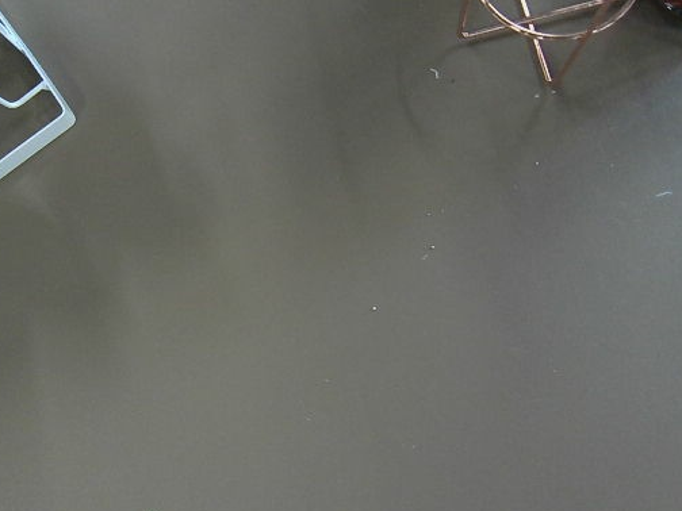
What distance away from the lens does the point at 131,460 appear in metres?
0.353

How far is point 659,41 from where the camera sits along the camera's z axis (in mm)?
383

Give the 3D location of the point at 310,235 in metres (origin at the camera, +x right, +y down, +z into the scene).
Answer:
(-0.018, -0.012, 0.371)

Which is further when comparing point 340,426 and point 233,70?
point 233,70

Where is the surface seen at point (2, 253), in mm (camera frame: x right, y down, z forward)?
(-209, -1, 378)

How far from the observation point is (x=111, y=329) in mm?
367

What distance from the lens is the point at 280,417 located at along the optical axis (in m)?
0.354

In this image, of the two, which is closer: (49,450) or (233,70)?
(49,450)

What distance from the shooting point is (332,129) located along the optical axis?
1.253 feet

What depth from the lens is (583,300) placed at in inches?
14.10

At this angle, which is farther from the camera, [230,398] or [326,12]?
[326,12]

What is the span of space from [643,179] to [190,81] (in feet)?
0.900

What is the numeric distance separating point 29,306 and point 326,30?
24.9 centimetres

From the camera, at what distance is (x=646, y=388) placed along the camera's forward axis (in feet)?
1.144

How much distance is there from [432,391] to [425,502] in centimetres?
6.0

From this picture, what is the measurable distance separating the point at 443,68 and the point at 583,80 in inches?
3.22

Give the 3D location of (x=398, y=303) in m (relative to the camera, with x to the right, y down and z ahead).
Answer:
(0.033, 0.028, 0.362)

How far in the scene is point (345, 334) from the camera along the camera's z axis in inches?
14.18

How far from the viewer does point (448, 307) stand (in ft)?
1.183

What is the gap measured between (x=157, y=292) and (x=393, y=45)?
0.678ft

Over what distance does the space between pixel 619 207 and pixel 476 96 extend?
0.103 metres
